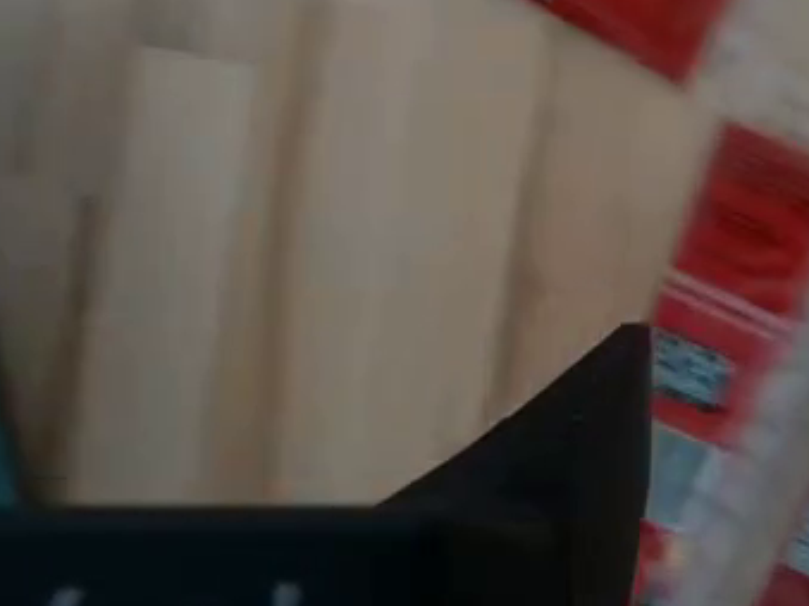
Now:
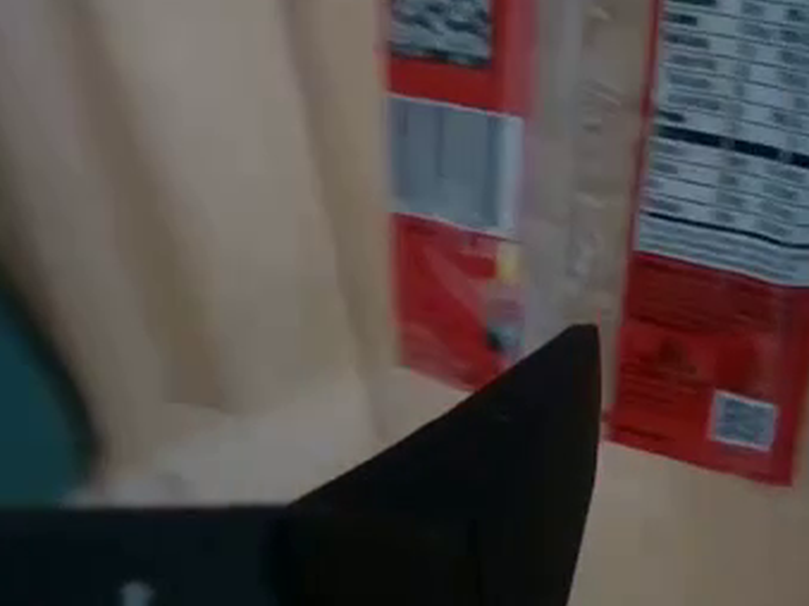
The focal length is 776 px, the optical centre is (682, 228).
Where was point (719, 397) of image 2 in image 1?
out of view
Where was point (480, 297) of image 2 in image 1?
[645, 576]
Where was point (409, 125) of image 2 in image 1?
hidden
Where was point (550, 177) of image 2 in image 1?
[734, 499]
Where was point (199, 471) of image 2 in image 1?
out of view
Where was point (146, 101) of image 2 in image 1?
[324, 325]
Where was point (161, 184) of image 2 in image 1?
[302, 396]
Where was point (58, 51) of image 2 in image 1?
[241, 256]
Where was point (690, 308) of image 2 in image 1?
out of view
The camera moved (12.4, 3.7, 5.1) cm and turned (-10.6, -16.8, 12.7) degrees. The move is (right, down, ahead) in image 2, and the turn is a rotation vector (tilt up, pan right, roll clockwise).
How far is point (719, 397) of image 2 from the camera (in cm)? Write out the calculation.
Same point in image 1: out of view, so can't triangulate
Depth ≈ 18.0 cm
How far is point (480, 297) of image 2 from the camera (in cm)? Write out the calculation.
Same point in image 1: (645, 576)
Lens distortion: small
Corrected for the turn = (645, 576) rotated by (10.6, 16.8, -12.7) degrees = (932, 401)
Shift in x = 932 − 480 = 452 px
Pixels from centre = 932 − 682 = 250 px
Depth = (focal length × move right − pixels from centre × move ahead) / shift = (776 × 12.4 − 250 × 5.1) / 452 = (9622.4 − 1275) / 452 = 8347.4 / 452 = 18.5 cm
